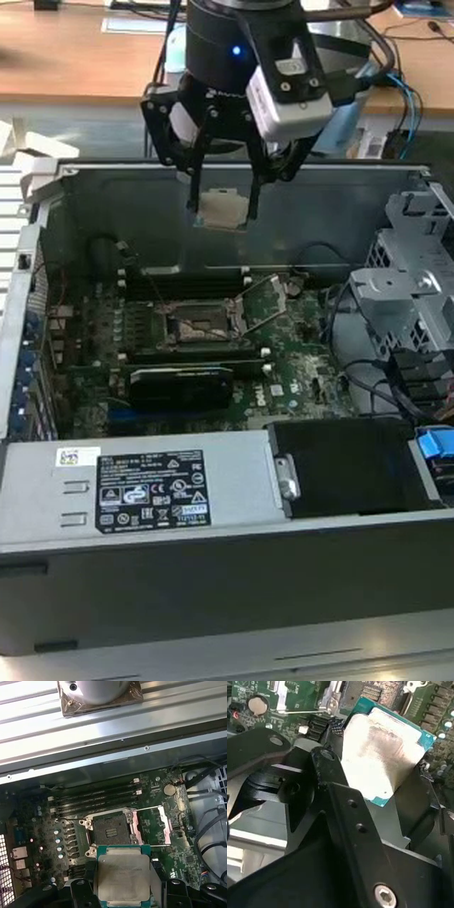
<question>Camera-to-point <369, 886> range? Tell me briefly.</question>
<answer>The camera is separated from point <369, 886> by 6.3 cm.</answer>
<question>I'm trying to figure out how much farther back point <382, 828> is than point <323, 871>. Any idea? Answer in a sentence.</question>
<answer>Taking point <323, 871> as the reference, point <382, 828> is farther away by 21.7 cm.</answer>
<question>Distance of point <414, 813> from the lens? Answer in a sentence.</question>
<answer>The estimated depth of point <414, 813> from the camera is 12.8 cm.</answer>
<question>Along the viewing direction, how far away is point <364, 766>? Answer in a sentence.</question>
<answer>From the look of it, point <364, 766> is 14.4 cm from the camera.</answer>
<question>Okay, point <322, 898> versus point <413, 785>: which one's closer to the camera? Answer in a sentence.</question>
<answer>In this photo, of point <322, 898> and point <413, 785>, the one closer to the camera is point <322, 898>.</answer>
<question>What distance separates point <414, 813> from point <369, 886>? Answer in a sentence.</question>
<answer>The segment joining point <414, 813> and point <369, 886> has a length of 7.2 cm.</answer>
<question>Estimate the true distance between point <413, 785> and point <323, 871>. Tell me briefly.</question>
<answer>The 3D distance between point <413, 785> and point <323, 871> comes to 8.3 cm.</answer>
